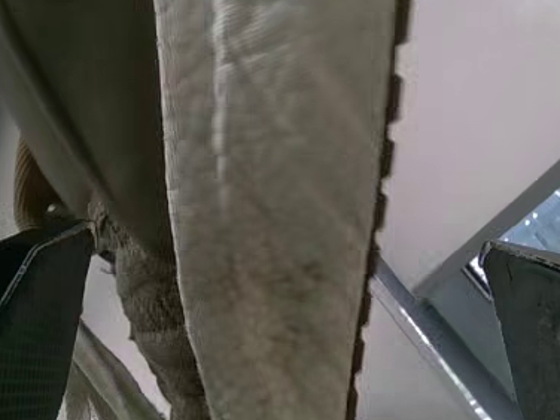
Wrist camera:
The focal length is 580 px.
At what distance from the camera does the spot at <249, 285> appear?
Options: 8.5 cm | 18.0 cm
8.5 cm
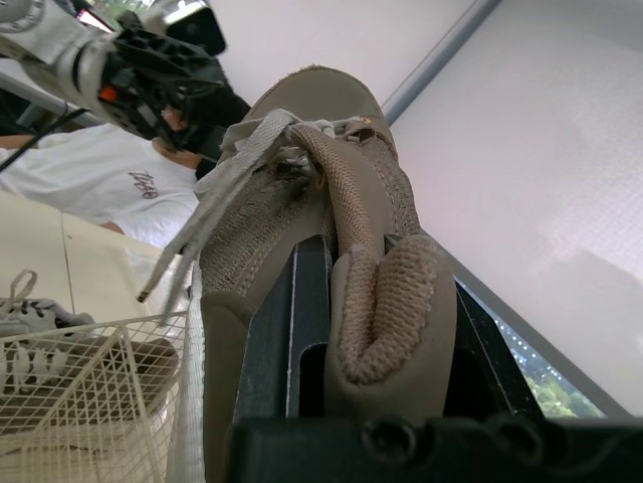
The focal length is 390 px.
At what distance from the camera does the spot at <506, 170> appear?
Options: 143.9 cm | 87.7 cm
87.7 cm
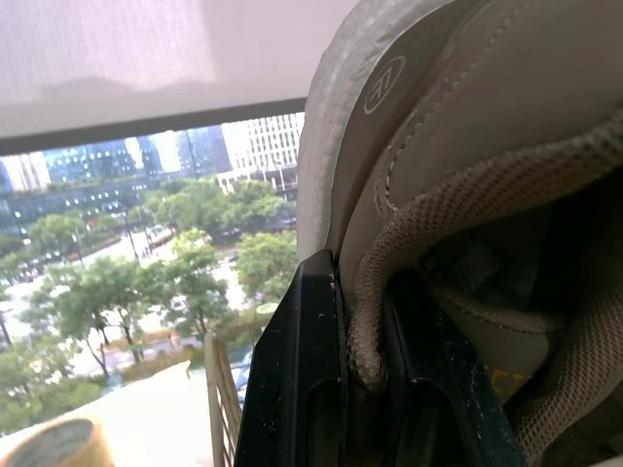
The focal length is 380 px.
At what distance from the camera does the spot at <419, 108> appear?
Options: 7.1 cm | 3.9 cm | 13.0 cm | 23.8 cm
7.1 cm
